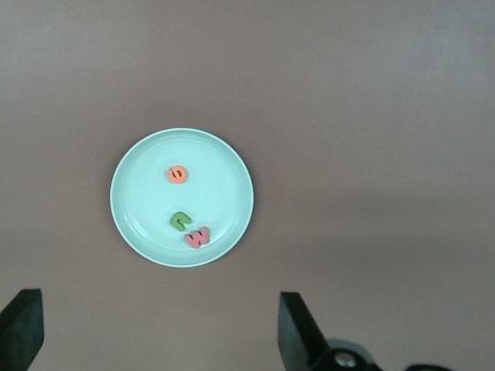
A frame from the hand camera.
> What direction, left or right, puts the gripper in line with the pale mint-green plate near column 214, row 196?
I'm going with right.
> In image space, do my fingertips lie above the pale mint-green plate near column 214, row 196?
No.
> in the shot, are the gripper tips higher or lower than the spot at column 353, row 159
The gripper tips are lower in the shot.
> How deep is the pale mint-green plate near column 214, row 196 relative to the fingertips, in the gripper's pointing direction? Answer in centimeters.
About 40.8 cm.
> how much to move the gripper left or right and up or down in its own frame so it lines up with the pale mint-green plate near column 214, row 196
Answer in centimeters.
You'd move 4.9 cm right and 4.8 cm down.
